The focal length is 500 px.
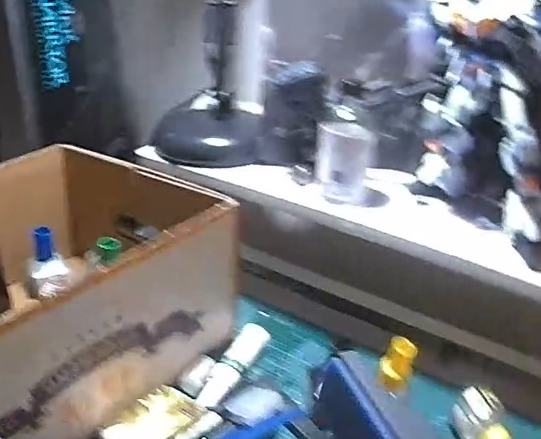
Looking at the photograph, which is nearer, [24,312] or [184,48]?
[24,312]

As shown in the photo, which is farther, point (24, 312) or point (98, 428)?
point (98, 428)

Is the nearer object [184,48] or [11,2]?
[11,2]

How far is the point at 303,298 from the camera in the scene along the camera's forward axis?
1.904 ft

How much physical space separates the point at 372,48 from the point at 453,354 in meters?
0.33

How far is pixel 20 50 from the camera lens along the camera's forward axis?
0.51 metres

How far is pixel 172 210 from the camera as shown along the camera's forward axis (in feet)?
1.59

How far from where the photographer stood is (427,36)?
495 millimetres

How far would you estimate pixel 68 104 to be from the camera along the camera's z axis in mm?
586

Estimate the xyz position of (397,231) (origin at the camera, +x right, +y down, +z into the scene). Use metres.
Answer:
(0.114, 0.010, 0.439)

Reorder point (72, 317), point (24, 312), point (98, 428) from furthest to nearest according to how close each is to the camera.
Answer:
point (98, 428) → point (72, 317) → point (24, 312)

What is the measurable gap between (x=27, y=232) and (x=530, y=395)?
0.60 m

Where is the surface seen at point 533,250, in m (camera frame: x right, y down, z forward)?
(0.229, 0.025, 0.391)

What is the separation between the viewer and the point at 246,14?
0.56 m

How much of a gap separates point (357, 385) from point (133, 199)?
452 mm

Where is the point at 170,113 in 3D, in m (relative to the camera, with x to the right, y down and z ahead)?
(-0.121, -0.131, 0.606)

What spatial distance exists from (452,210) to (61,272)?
427mm

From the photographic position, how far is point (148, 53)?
2.284ft

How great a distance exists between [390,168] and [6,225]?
0.44 metres

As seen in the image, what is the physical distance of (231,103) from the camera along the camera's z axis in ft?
1.96

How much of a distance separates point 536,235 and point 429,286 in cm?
15.2

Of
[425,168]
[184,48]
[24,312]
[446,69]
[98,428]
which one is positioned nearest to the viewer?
[24,312]

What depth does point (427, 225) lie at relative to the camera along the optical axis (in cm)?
45.0
